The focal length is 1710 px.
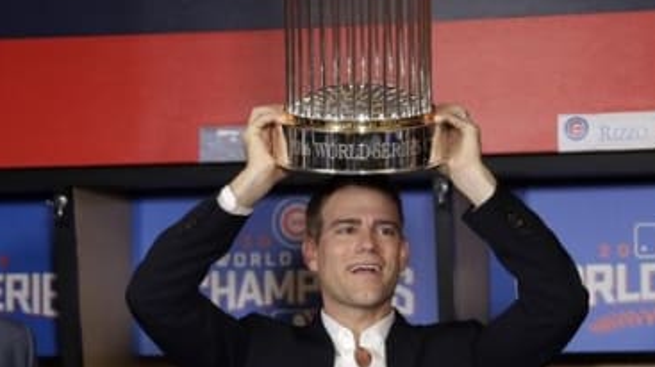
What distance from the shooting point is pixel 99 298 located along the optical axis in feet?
11.9

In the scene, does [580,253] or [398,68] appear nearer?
[398,68]

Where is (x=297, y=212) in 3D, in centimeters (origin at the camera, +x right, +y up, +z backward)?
(-7, -6, -378)

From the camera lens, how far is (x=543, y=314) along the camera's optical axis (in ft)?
9.50

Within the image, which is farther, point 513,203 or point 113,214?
point 113,214

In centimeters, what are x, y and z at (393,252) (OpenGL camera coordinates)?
(12, -12, -302)

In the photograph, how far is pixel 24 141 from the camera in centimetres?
370

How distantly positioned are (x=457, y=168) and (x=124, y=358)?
3.89 ft

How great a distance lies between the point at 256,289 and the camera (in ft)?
12.5

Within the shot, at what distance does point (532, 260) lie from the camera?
9.42ft

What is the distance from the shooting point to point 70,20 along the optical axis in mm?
3704

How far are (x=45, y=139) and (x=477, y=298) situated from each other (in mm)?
981

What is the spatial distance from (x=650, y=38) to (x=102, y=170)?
3.87 feet

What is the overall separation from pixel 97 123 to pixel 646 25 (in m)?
1.18

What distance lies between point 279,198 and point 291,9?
92cm

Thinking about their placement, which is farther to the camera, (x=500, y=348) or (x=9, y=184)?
(x=9, y=184)

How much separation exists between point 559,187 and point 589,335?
1.08 feet

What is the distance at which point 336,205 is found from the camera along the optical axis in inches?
120

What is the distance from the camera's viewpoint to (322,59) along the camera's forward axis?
2.83 metres

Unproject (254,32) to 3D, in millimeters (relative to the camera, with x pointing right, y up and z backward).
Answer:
(-154, 318, -3627)

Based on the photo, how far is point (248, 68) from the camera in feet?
11.9
